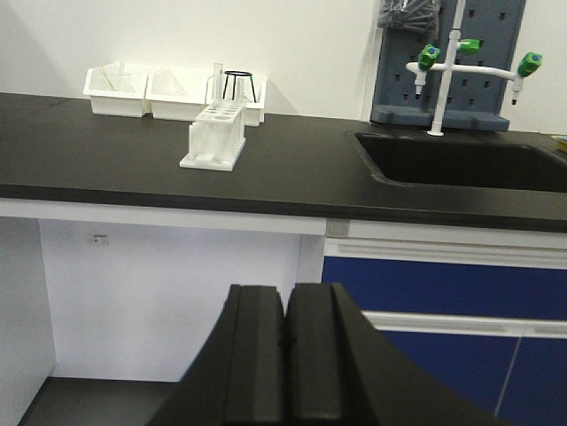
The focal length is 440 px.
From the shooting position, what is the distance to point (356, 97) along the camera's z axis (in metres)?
1.378

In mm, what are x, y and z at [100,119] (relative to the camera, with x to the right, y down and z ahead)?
(-461, -202, 1118)

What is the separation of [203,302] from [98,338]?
0.312 metres

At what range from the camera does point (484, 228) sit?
0.730 m

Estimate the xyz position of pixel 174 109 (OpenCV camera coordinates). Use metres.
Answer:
(-0.289, -0.238, 1.172)

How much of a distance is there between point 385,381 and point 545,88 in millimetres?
1605

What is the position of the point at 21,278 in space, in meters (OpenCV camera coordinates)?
(-0.609, 0.184, 1.035)

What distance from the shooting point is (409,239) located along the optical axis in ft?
2.446

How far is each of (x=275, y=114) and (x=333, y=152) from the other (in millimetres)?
436

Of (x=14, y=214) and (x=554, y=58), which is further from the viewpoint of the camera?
(x=554, y=58)

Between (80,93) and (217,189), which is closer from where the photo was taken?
(217,189)

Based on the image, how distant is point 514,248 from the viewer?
2.512 feet

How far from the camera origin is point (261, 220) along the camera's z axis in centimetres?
71.5

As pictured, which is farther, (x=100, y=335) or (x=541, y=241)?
(x=100, y=335)

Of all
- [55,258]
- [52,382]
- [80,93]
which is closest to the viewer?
[55,258]

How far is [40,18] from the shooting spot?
1285mm

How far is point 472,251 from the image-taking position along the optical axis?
2.508 feet

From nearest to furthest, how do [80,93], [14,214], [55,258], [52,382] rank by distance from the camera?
[14,214], [55,258], [52,382], [80,93]

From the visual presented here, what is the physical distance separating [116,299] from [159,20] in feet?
2.621

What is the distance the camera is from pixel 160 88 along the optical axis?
4.075 ft

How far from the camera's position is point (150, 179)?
745mm

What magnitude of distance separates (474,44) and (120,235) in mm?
1033

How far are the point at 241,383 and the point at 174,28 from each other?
136.8 cm
